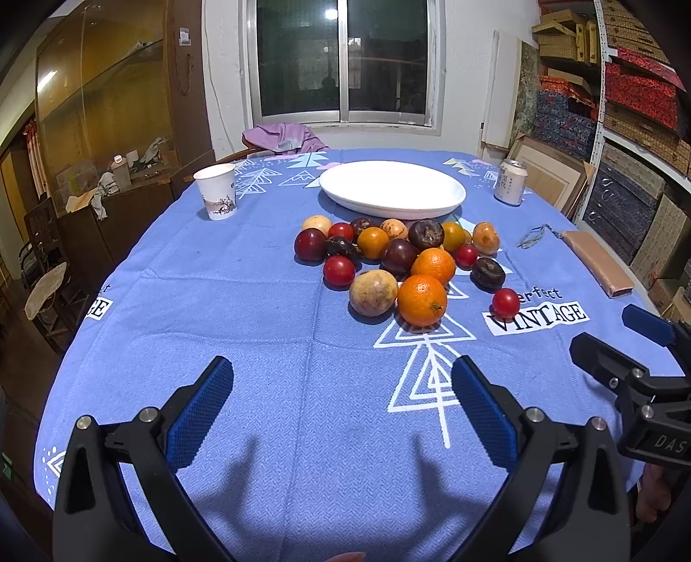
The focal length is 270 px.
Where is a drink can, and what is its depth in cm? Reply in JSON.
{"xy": [512, 172], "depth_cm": 41.8}
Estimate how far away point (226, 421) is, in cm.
16.5
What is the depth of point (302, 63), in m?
1.16
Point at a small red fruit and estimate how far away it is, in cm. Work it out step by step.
Pixel: (339, 270)
Edge pixels: (323, 271), (355, 271)
Apparent size = 355 - 323 = 32 px
Real size ≈ 3.2 cm
Distance = focal length · real size / apparent size = 270 · 3.2 / 32 = 27.0 cm
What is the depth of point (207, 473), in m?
0.13
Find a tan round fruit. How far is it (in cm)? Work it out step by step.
Pixel: (372, 293)
Edge pixels: (349, 293), (397, 293)
Apparent size = 397 - 349 = 48 px
Real size ≈ 4.2 cm
Distance = focal length · real size / apparent size = 270 · 4.2 / 48 = 23.6 cm
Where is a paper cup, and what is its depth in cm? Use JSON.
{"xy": [214, 182], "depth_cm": 36.3}
